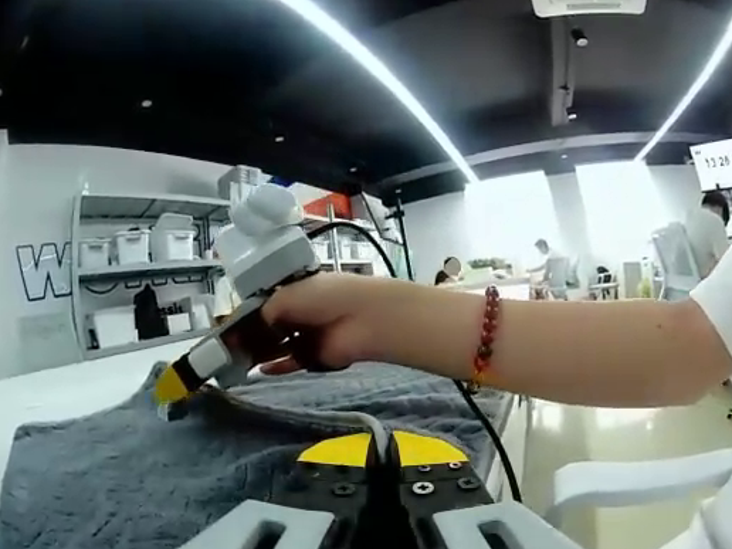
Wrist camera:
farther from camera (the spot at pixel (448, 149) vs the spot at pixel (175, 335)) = the spot at pixel (448, 149)
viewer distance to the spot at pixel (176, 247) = 6.6 feet
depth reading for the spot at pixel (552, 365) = 0.5 feet
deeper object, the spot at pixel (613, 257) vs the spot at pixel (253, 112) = the spot at pixel (613, 257)
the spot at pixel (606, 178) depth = 13.1 feet
